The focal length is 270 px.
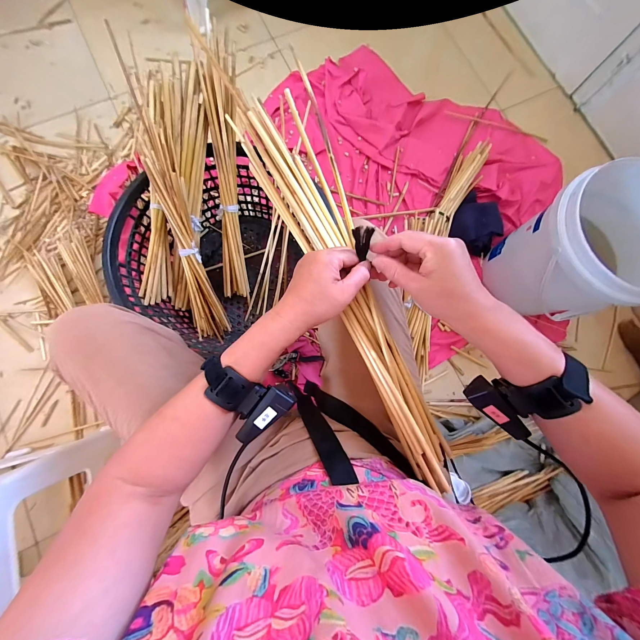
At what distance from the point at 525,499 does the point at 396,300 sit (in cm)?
68.8

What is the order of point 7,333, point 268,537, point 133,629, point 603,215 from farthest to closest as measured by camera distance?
point 7,333
point 603,215
point 268,537
point 133,629

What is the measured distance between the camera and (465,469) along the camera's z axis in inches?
26.22

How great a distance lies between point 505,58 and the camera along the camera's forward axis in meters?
0.943

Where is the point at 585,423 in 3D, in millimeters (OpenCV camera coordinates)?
(234, 91, 239)

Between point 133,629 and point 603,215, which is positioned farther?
point 603,215

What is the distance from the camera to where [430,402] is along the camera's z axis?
772 mm

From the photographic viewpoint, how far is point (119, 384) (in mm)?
331

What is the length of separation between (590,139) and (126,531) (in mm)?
1469

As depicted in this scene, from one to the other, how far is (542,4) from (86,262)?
170.3 centimetres

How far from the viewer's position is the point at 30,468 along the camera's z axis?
1.639 feet

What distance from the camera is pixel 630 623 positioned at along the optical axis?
0.158 m

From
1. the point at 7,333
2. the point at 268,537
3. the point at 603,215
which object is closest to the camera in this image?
the point at 268,537

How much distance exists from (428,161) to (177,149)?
73.3 cm

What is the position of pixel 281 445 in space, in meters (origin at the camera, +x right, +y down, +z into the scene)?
(-0.054, 0.177, 0.383)

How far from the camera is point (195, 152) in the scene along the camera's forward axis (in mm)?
593

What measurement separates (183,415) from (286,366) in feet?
1.620

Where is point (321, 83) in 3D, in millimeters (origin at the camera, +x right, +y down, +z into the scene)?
(4, -782, 896)

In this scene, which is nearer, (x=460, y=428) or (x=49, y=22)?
(x=460, y=428)

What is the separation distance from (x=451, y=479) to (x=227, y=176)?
733 mm

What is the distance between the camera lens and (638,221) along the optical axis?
0.600m

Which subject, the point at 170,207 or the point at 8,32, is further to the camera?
the point at 8,32

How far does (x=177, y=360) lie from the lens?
388 mm
